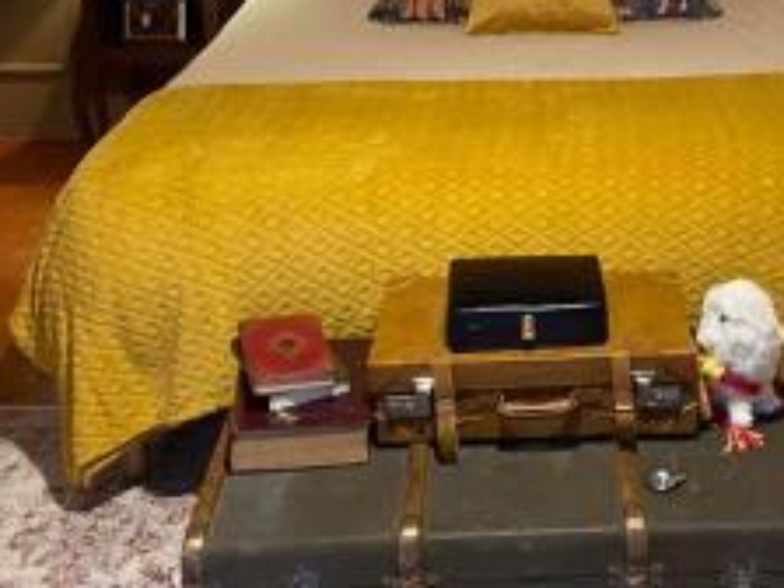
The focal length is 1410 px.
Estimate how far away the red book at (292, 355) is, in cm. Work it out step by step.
Endpoints: (239, 358), (331, 341)
Physical size ≈ 13.6 cm
Size in the image = √((331 - 239)² + (358 - 341)²) = 94 px
Distance from the camera = focal length × physical size / size in the image = 1410 × 13.6 / 94 = 204.0 cm
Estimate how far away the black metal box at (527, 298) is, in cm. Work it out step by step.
Endpoints: (446, 308), (606, 299)
Physical size ≈ 22.8 cm
Size in the image = √((606 - 446)² + (308 - 299)²) = 160 px
Distance from the camera = focal length × physical size / size in the image = 1410 × 22.8 / 160 = 200.9 cm
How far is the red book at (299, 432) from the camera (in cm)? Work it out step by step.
Endpoints: (227, 434), (369, 431)
Physical size ≈ 19.7 cm
Size in the image = √((369 - 227)² + (434 - 431)²) = 142 px
Distance from the camera = focal length × physical size / size in the image = 1410 × 19.7 / 142 = 195.6 cm
